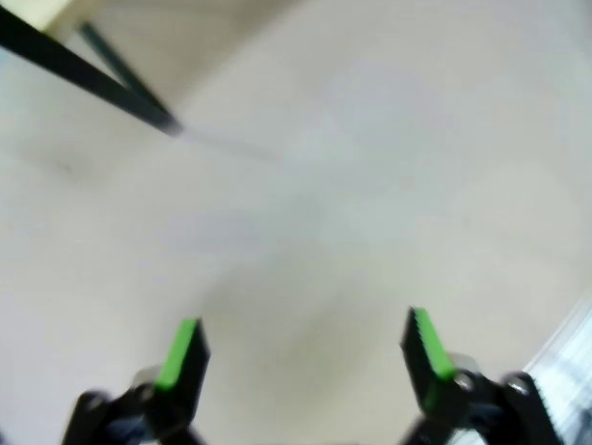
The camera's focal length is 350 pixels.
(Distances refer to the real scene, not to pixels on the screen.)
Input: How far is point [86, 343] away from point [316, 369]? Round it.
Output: 7 inches
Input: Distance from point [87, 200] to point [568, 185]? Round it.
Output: 16 inches
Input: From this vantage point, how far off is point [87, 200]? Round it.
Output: 9 inches
